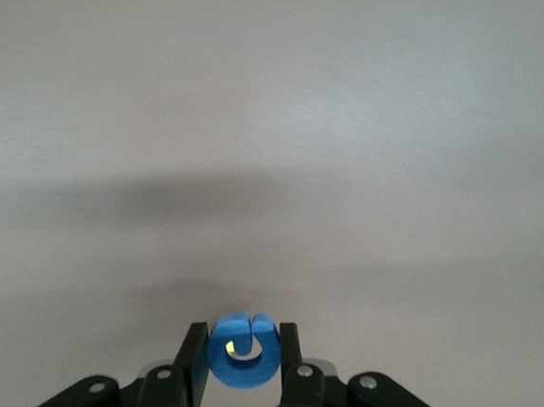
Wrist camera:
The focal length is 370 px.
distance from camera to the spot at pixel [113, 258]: 23.8 cm
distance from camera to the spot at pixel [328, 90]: 22.4 cm
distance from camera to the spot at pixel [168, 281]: 24.1 cm
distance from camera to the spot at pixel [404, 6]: 21.7 cm
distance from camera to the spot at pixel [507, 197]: 23.4 cm
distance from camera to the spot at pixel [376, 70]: 22.2 cm
